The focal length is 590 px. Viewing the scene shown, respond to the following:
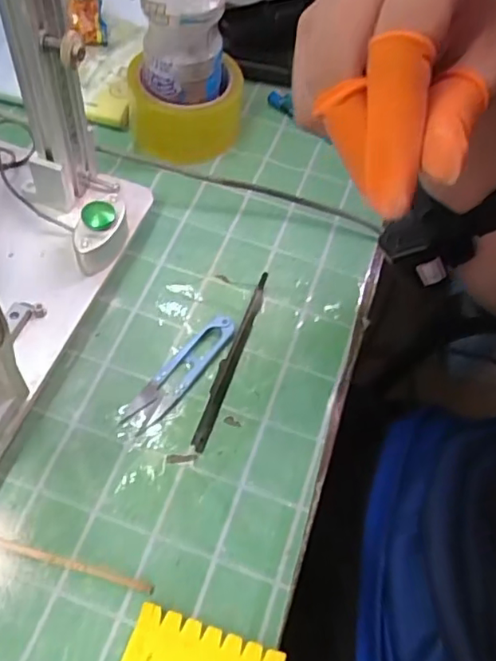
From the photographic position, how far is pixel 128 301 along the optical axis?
434 mm

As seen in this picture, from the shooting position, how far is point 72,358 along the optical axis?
406mm

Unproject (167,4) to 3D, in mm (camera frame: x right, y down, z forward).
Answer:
(-59, -232, 434)

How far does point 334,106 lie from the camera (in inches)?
8.41

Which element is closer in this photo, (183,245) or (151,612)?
(151,612)

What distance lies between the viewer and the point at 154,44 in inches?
18.19

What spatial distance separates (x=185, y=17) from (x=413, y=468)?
37.5 cm

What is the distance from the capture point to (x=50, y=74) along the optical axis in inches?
14.56

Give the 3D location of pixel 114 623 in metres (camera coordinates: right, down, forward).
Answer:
(-0.074, 0.162, 0.314)

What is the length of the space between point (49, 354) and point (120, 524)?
0.121 meters

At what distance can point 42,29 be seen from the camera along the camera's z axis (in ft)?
1.123

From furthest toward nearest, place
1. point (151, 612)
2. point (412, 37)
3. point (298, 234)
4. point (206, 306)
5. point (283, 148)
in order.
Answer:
point (283, 148)
point (298, 234)
point (206, 306)
point (151, 612)
point (412, 37)

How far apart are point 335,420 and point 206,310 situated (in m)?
0.123

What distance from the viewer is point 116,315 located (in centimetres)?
42.6

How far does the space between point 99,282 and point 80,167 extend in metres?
0.104

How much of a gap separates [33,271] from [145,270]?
0.082 metres

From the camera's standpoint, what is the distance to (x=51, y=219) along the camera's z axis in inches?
17.10

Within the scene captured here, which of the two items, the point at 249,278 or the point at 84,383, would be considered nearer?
the point at 84,383

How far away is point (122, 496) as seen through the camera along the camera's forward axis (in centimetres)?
35.3

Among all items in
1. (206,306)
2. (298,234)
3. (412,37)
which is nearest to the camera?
(412,37)

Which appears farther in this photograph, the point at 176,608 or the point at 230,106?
the point at 230,106

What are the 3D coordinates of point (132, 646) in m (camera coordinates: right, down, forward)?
(-0.060, 0.165, 0.297)

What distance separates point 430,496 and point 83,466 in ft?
0.807
